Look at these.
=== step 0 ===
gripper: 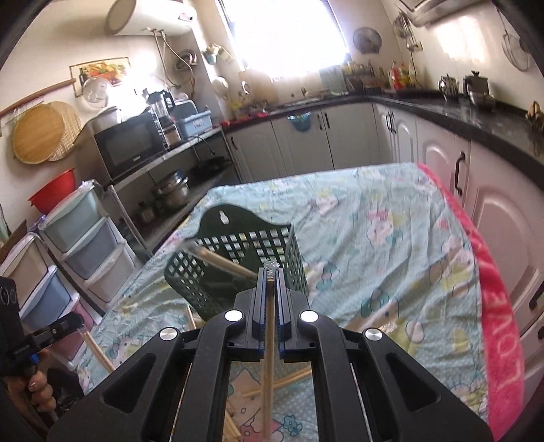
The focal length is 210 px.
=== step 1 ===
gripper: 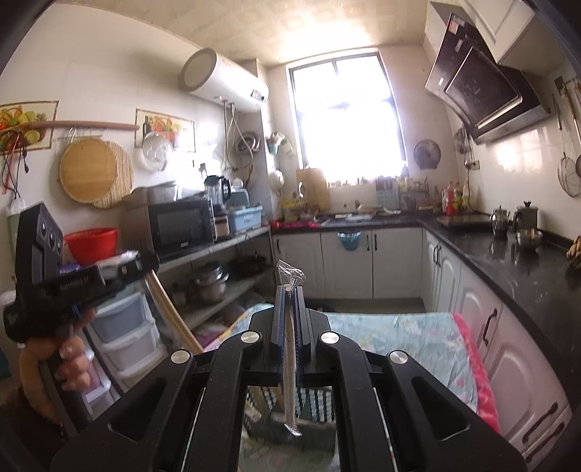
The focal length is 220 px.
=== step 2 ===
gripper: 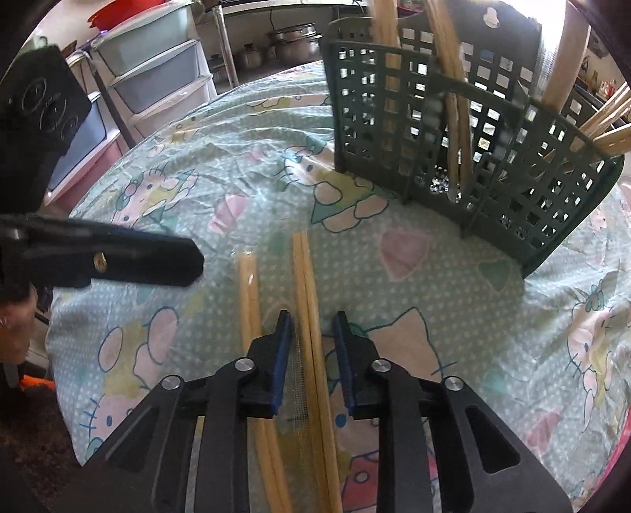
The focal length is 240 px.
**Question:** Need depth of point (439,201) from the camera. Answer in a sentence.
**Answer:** In camera coordinates, point (439,201) has a depth of 0.14 m.

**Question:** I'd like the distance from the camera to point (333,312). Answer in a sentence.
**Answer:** The distance between the lens and point (333,312) is 0.12 m.

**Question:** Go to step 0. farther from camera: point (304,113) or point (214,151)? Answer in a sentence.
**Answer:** Between point (304,113) and point (214,151), the one lying at greater depth is point (214,151).

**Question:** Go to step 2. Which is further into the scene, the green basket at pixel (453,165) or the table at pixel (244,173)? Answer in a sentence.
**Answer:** Depth comparison of the green basket at pixel (453,165) and the table at pixel (244,173): the farther is the table.

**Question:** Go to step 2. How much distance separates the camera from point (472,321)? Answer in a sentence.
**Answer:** In camera coordinates, point (472,321) has a depth of 0.11 m.

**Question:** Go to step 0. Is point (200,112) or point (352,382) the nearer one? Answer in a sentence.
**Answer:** Between point (200,112) and point (352,382), the one more in the foreground is point (352,382).

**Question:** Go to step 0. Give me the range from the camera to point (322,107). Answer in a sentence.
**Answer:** The camera is separated from point (322,107) by 1.36 m.

